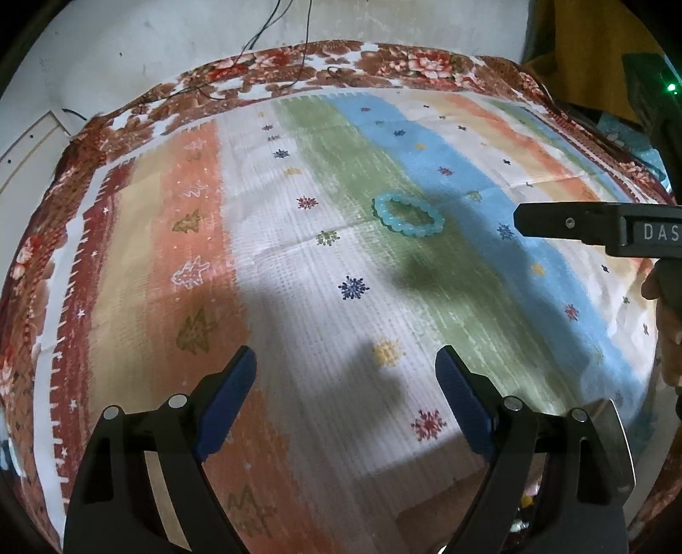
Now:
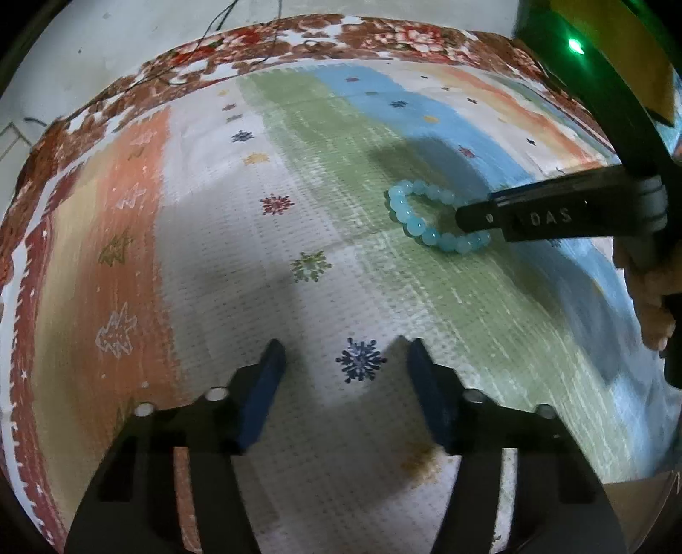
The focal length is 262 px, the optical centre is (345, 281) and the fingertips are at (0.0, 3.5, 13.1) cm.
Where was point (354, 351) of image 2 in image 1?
[350, 282]
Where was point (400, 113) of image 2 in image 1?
[398, 141]
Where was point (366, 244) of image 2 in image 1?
[361, 227]
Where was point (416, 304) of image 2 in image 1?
[389, 261]
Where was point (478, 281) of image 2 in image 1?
[432, 252]
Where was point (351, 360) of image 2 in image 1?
[348, 287]
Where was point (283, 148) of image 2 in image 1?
[311, 165]
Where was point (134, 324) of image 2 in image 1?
[207, 266]
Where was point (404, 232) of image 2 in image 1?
[381, 222]
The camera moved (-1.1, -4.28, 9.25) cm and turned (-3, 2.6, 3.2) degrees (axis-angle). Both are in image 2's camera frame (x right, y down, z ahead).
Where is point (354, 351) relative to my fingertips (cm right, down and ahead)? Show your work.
In image 1: (350, 282)
Lens distortion: small
Corrected for the turn = (350, 282) rotated by (3, -2.6, -3.2) degrees = (338, 268)
Shift in y = 268 - 351 = -83 px
Pixels from centre = 268 - 281 = -13 px
Depth = (focal length · move down - pixels from centre · move ahead) / shift = (262 · (-4.28) - (-13) · 9.25) / (-83) = (-1121.36 - (-120.25)) / (-83) = -1001.11 / (-83) = 12.1 cm
Right of the camera = (x - centre x) · depth / focal length = (354 - 345) · 12.1 / 262 = 0.4 cm
Down from the camera = (y - centre y) · depth / focal length = (351 - 281) · 12.1 / 262 = 3.2 cm
Offset = (right, down, depth) - fingertips = (0.4, 3.2, 12.1) - (0.0, 3.5, 13.1) = (0.4, -0.3, -1.0) cm
Between the fingers? yes
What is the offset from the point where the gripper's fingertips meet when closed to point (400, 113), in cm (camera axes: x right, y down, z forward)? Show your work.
In image 1: (398, 141)
Lens distortion: too large to triangulate
Depth ≈ 25.2 cm
Right of the camera ≈ 6.4 cm
Down from the camera ≈ -19.4 cm
Offset = (right, down, depth) - fingertips = (6.4, -19.4, 25.2) - (0.0, 3.5, 13.1) = (6.4, -22.9, 12.1) cm
Between the fingers? no
